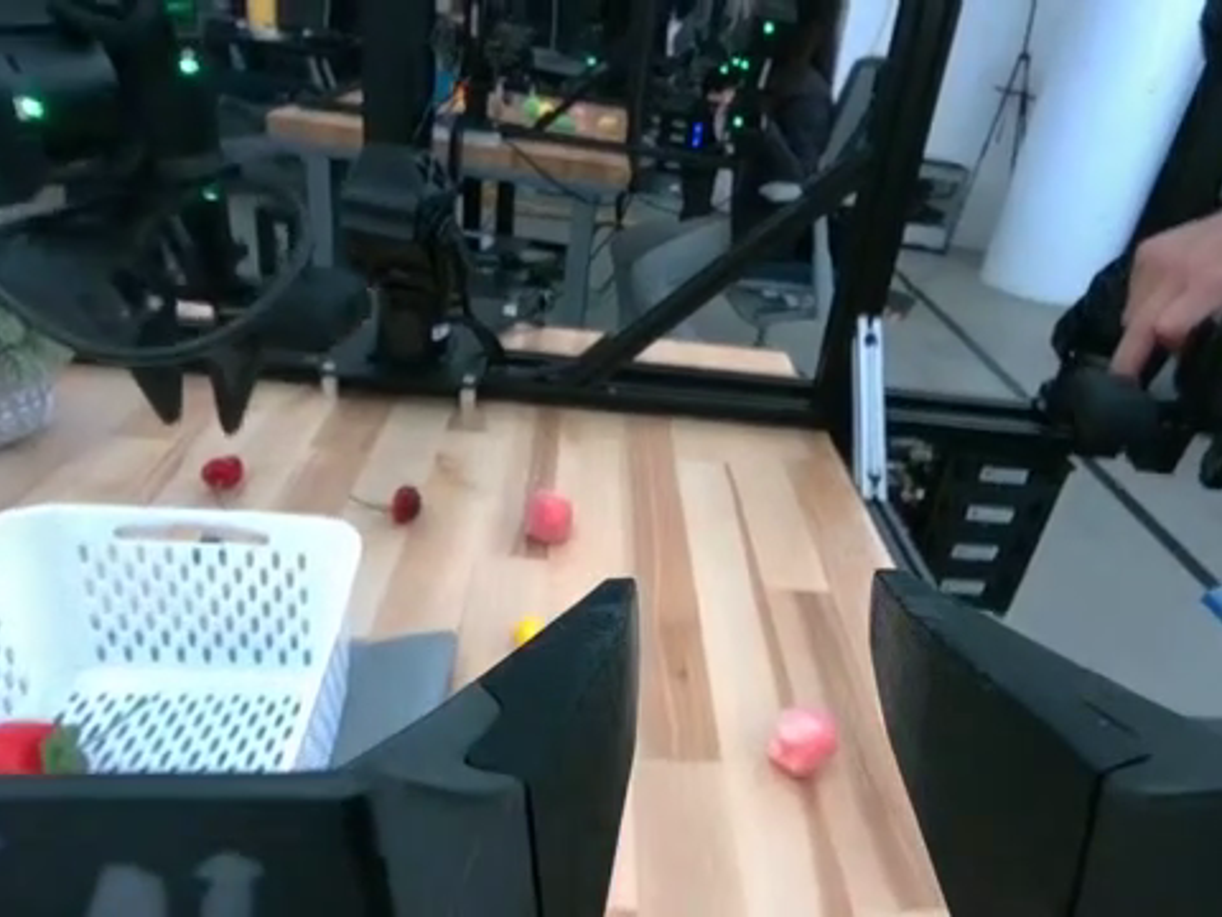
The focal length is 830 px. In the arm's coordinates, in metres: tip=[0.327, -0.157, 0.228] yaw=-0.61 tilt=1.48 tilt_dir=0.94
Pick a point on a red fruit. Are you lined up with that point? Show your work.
Red fruit: at (31, 750)
Where the gripper would land if it went straight down: below the image
Offset right in the image ~ -0.213 m
Offset up in the image ~ 0.135 m
Image right, in the arm's axes = (cos(yaw), sin(yaw)) = (cos(-0.61), sin(-0.61)) = (0.820, -0.573)
Image up, in the arm's axes = (-sin(yaw), cos(yaw)) = (0.573, 0.820)
Move = offset right * image right + offset up * image up = -0.213 * (0.820, -0.573) + 0.135 * (0.573, 0.820) = (-0.097, 0.233) m
New position = tip + move = (0.327, -0.157) + (-0.097, 0.233) = (0.230, 0.076) m
Distance to move = sqrt((-0.097)**2 + 0.233**2) = 0.252 m
Lined up (within 0.02 m)? 0.252 >= 0.02, so no
